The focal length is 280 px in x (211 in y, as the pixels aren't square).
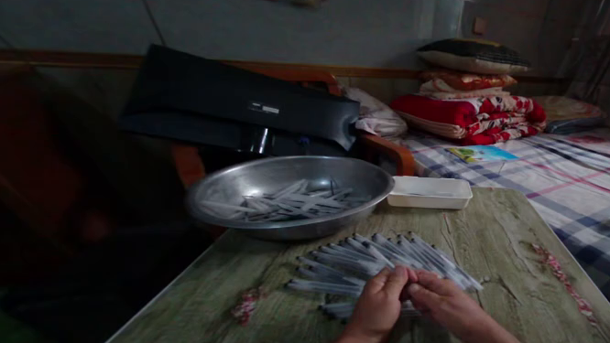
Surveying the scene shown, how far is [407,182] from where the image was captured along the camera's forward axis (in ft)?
2.399

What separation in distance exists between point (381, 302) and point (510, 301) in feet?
0.727

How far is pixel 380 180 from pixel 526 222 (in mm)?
369

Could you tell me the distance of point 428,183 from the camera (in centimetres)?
70.1

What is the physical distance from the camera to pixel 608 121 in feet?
4.274

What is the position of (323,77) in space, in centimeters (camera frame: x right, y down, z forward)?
(9.3, -54.2, 140.9)

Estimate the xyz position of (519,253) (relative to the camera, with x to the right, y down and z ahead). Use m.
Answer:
(0.380, 0.202, 0.416)

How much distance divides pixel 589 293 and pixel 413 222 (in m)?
0.370

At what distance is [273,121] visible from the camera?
116.2 cm

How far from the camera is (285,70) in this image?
1337 mm

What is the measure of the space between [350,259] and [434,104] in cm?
98.1

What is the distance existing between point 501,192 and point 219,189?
2.201ft

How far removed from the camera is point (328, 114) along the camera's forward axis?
124.4 cm

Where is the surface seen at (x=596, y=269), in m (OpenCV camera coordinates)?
(0.581, 0.268, 0.392)

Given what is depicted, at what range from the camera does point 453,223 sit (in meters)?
0.551

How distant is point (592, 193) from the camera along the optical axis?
61.8 centimetres

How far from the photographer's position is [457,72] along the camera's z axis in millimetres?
1207
